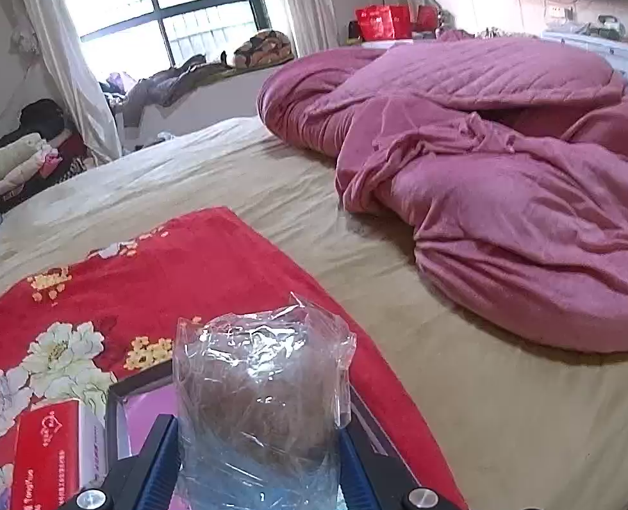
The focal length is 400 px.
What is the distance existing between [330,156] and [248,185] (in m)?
0.21

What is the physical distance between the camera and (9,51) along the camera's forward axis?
188.2 centimetres

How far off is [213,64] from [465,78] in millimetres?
2549

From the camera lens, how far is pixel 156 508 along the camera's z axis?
72 millimetres

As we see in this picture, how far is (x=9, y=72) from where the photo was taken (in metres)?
1.93

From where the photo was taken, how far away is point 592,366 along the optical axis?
32.4 centimetres

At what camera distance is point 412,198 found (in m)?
0.48

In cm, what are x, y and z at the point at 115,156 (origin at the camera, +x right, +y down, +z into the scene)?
(-119.8, -65.7, 218.0)

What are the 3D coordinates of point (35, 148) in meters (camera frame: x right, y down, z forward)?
(-1.351, -0.602, 1.568)

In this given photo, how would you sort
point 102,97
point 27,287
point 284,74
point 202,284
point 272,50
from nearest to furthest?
1. point 202,284
2. point 27,287
3. point 284,74
4. point 102,97
5. point 272,50

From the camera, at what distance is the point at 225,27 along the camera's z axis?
125.32 inches

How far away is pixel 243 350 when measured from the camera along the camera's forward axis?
0.10 metres

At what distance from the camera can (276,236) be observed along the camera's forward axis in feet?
2.20

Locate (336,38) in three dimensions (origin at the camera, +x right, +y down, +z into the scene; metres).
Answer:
(0.240, -1.790, 2.884)

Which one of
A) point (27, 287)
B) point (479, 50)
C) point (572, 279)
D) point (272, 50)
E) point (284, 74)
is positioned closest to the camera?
point (572, 279)

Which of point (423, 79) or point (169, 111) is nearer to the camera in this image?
point (423, 79)

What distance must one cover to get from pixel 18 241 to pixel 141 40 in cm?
270.9

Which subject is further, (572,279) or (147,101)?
(147,101)

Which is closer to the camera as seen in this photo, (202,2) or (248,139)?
(248,139)

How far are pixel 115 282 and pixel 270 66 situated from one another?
271.0 cm

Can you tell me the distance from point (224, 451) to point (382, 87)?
83.8 centimetres

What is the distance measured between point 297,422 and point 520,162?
17.49 inches

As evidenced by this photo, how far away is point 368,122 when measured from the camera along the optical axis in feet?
2.29
